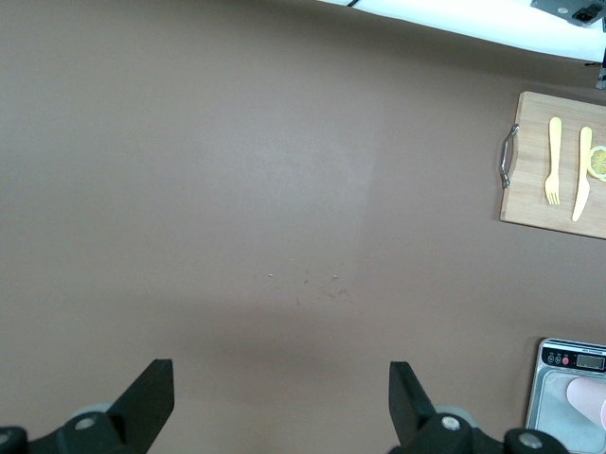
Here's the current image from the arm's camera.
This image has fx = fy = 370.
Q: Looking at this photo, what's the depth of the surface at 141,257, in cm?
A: 62.5 centimeters
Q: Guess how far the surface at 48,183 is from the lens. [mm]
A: 609 millimeters
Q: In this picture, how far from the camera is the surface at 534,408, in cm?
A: 66.3 centimeters
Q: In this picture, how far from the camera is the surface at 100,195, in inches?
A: 24.3 inches
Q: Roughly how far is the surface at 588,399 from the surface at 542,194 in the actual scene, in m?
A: 0.364 meters
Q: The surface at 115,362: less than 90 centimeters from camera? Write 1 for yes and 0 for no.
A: 1
